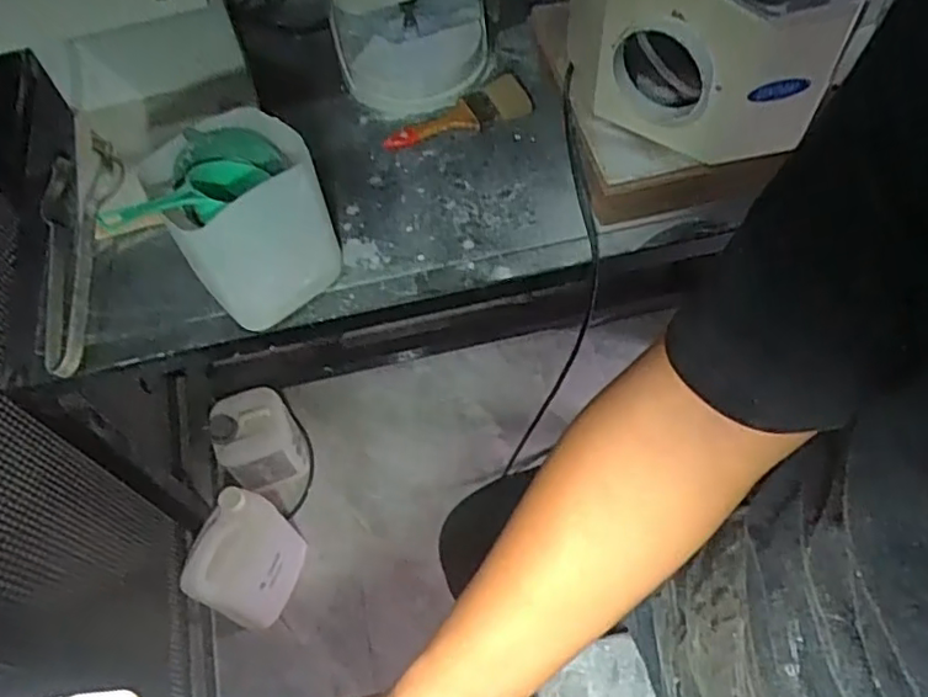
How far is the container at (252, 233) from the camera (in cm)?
77.4
